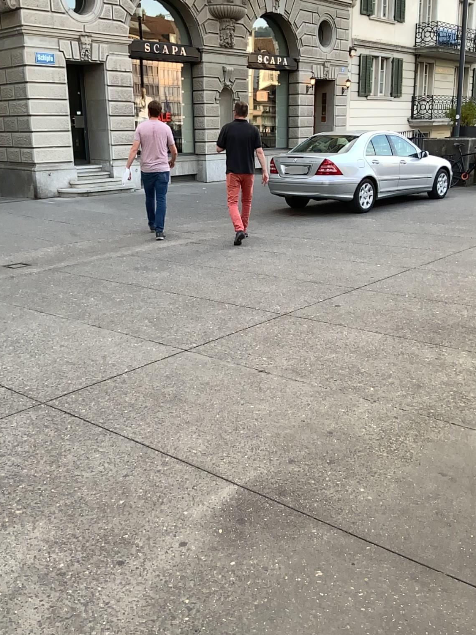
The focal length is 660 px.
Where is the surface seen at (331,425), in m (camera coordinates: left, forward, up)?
(-0.47, 3.34, -0.54)

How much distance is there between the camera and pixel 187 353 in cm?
447

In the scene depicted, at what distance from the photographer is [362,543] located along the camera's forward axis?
2388 mm

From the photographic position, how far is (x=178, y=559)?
7.66ft

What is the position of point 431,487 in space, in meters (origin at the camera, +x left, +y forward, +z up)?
(-0.79, 2.73, -0.70)

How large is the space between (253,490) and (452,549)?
816 mm

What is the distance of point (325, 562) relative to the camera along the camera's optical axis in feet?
7.53

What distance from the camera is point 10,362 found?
14.3 feet

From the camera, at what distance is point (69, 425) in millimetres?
3413

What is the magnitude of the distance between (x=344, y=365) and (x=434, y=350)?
67cm

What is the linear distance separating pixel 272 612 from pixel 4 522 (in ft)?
3.72

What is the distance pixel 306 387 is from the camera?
12.6 ft

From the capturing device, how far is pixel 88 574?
2267mm

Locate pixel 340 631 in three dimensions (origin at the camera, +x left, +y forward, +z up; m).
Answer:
(-0.31, 1.99, -0.93)

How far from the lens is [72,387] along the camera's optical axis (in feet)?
12.9
